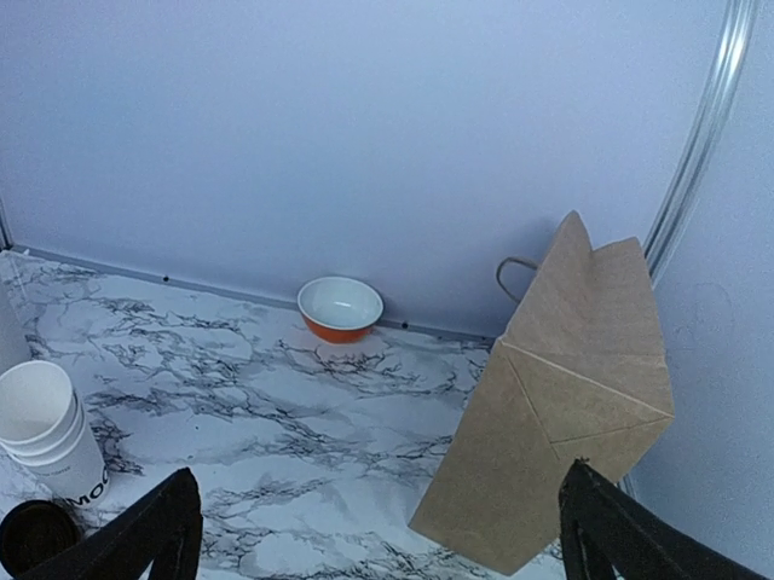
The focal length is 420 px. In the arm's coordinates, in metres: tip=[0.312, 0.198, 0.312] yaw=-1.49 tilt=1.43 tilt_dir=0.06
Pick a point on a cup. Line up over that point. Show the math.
Cup: at (46, 435)
Where the gripper would land: below the image
Error right in the image ≈ -0.239 m
Error up in the image ≈ 0.088 m
Image right, in the arm's axes = (cos(yaw), sin(yaw)) = (cos(-1.49), sin(-1.49)) = (0.081, -0.997)
Image up, in the arm's axes = (-sin(yaw), cos(yaw)) = (0.997, 0.081)
Move = error right * image right + error up * image up = -0.239 * (0.081, -0.997) + 0.088 * (0.997, 0.081) = (0.068, 0.245) m
Goal = tip + move = (0.312, 0.198) + (0.068, 0.245) = (0.380, 0.443) m
Length of the move = sqrt(0.068^2 + 0.245^2) = 0.254 m
Lined up before the move (within 0.02 m)? 0.254 >= 0.02, so no
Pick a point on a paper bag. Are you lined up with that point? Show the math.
Paper bag: at (573, 386)
Where the gripper would land: below the image
Error right in the image ≈ 0.119 m
Error up in the image ≈ 0.096 m
Image right, in the arm's axes = (cos(yaw), sin(yaw)) = (cos(-1.49), sin(-1.49)) = (0.081, -0.997)
Image up, in the arm's axes = (-sin(yaw), cos(yaw)) = (0.997, 0.081)
Move = error right * image right + error up * image up = 0.119 * (0.081, -0.997) + 0.096 * (0.997, 0.081) = (0.105, -0.111) m
Goal = tip + move = (0.312, 0.198) + (0.105, -0.111) = (0.417, 0.087) m
Length of the move = sqrt(0.105^2 + (-0.111)^2) = 0.153 m
Lined up (within 0.02 m)? 0.153 >= 0.02, so no
